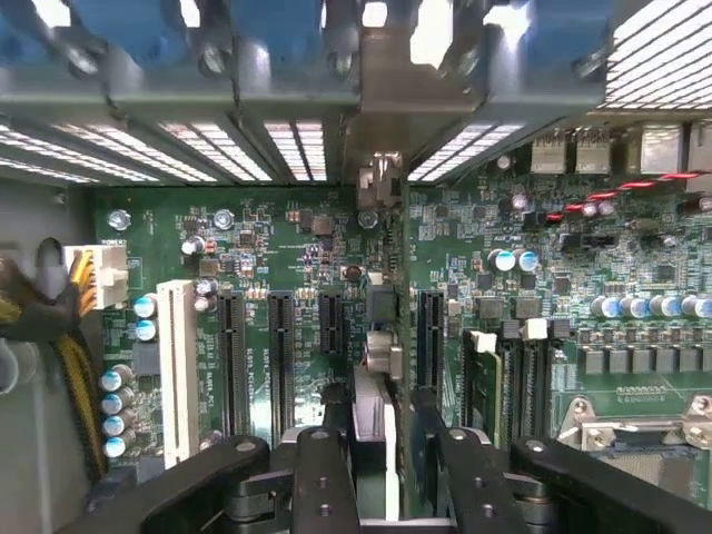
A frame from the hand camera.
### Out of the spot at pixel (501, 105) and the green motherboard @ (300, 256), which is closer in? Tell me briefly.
The spot at pixel (501, 105).

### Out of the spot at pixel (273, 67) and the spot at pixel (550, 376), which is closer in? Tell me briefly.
The spot at pixel (273, 67).

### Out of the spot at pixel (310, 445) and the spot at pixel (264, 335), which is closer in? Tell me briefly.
The spot at pixel (310, 445).

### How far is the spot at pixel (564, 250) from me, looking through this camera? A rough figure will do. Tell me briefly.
Estimated at 18 centimeters.

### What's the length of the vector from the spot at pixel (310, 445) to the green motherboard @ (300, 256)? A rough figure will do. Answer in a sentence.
It's about 9 centimeters.

